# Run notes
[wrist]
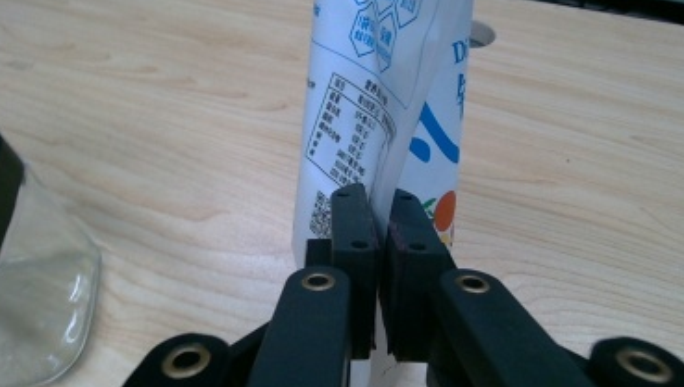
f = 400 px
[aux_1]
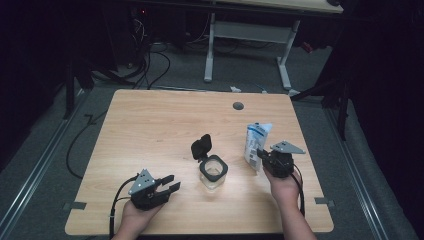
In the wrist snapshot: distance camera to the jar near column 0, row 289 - 192 millimetres.
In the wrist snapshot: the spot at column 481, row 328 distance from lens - 60 millimetres.
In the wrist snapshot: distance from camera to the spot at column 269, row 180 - 238 millimetres.
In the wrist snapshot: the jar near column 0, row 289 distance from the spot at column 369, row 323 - 207 millimetres.
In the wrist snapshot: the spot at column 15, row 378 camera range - 165 millimetres.
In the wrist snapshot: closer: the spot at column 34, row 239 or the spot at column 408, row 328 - The spot at column 408, row 328.
